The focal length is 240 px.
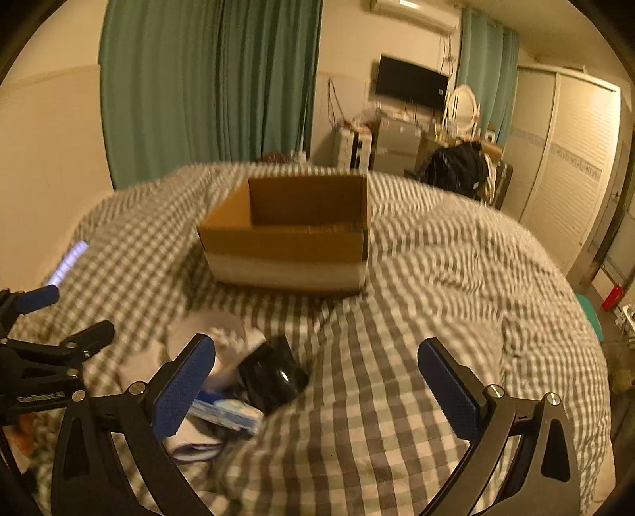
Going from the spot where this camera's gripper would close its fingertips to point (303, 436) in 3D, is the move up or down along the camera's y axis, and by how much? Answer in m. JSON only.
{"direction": "down", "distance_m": 0.075}

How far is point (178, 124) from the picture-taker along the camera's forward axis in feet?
3.817

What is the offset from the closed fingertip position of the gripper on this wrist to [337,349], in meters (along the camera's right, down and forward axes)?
(0.016, 0.036, 0.076)

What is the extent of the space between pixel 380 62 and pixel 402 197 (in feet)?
6.228

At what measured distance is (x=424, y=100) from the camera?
5.716ft

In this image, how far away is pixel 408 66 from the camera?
60.45 inches

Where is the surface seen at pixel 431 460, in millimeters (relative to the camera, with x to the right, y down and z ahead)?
(64, 110, 94)

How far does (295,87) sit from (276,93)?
0.181m

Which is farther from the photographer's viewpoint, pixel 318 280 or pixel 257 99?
pixel 257 99

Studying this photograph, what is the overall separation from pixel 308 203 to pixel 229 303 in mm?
219

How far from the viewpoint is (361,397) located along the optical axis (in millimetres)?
144

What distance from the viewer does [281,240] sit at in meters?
0.265

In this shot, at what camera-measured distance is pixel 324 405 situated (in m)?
0.150

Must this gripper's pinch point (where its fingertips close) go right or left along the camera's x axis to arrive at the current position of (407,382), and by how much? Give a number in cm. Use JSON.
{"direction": "right", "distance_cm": 5.9}

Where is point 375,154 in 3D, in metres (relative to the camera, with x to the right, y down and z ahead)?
(0.465, -0.899, 1.790)

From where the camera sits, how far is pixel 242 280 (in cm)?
31.7

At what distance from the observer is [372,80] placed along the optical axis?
5.533 ft

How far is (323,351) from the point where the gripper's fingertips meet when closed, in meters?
0.102

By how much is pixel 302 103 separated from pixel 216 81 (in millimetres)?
839

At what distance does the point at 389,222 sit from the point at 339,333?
0.270 m

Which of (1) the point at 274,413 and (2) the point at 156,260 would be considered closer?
(1) the point at 274,413

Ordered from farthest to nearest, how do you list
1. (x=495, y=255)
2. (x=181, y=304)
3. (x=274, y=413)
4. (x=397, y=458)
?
(x=495, y=255) > (x=181, y=304) > (x=274, y=413) > (x=397, y=458)

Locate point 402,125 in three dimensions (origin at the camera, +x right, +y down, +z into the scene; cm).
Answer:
(67.9, -112.9, 165.4)

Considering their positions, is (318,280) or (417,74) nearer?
(318,280)

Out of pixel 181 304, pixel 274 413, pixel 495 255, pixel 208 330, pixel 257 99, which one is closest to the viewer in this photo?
pixel 274 413

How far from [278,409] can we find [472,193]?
4.879ft

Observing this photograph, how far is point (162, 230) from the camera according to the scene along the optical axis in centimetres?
34.1
